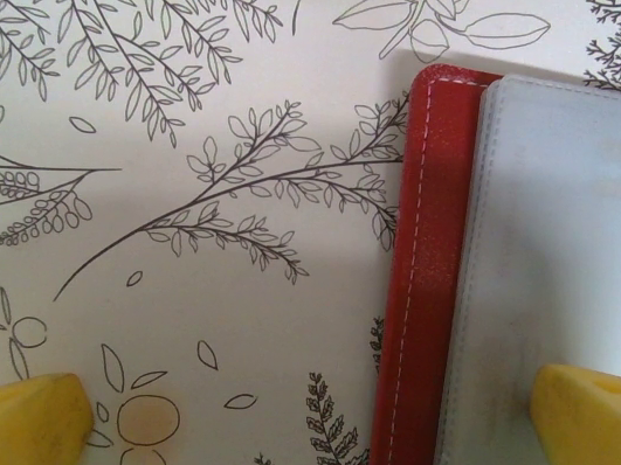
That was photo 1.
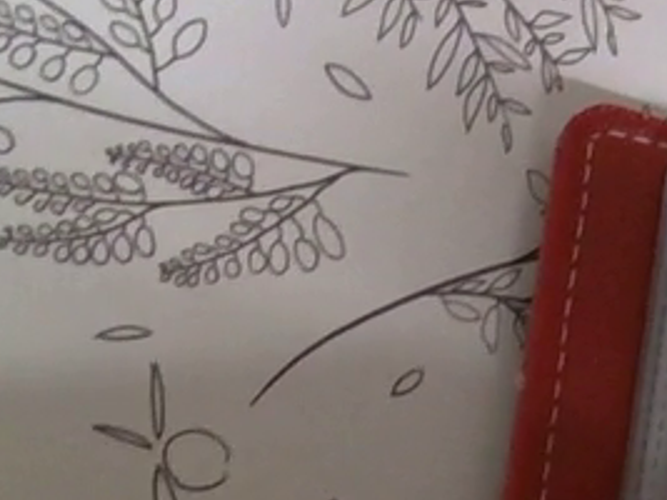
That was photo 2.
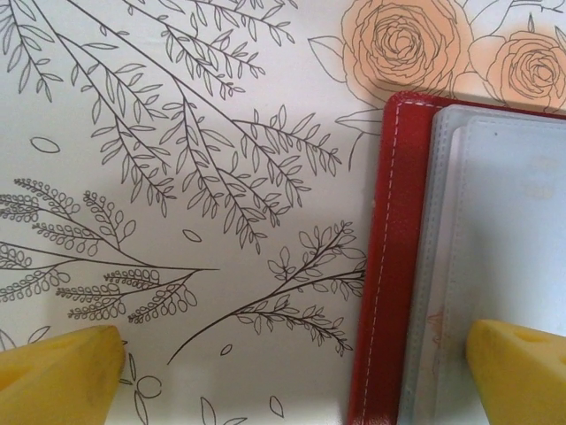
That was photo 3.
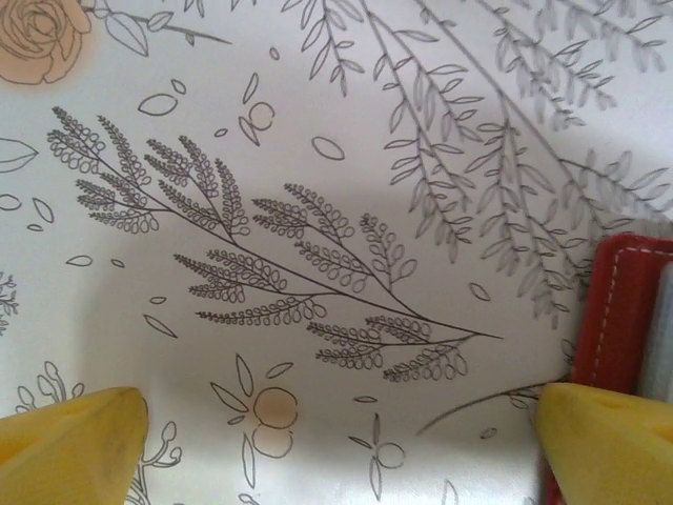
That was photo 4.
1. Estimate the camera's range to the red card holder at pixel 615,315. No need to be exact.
9 centimetres
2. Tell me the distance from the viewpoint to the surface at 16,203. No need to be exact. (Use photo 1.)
9 centimetres
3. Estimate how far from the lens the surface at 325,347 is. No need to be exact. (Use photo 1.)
10 centimetres
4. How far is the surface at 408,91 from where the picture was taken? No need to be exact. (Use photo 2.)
11 centimetres
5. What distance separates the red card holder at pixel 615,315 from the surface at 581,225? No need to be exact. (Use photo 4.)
2 centimetres
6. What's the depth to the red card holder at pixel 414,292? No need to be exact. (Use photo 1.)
10 centimetres
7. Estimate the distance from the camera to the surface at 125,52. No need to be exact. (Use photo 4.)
9 centimetres
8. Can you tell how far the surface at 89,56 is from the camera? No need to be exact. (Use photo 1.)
9 centimetres
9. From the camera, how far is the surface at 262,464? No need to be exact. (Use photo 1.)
10 centimetres
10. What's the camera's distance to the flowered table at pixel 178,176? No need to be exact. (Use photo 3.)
10 centimetres
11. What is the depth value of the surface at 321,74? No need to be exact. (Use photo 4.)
9 centimetres
